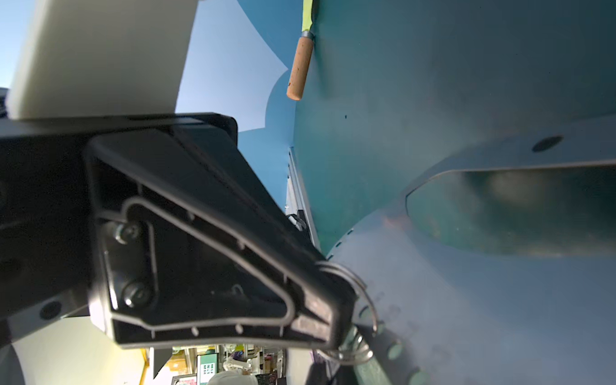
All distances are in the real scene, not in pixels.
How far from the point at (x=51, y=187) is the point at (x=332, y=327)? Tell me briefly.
roughly 7.9cm
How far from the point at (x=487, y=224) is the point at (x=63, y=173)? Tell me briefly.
roughly 14.1cm
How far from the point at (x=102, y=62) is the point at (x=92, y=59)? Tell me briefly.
roughly 0.3cm
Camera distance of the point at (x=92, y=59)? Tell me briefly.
Estimated at 10.1cm.
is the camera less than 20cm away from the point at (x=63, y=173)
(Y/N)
Y
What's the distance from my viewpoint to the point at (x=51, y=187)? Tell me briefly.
Close to 8.3cm.
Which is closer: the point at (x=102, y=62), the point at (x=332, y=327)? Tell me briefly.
The point at (x=332, y=327) is the nearer one.
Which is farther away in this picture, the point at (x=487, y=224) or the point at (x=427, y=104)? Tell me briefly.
The point at (x=427, y=104) is farther.
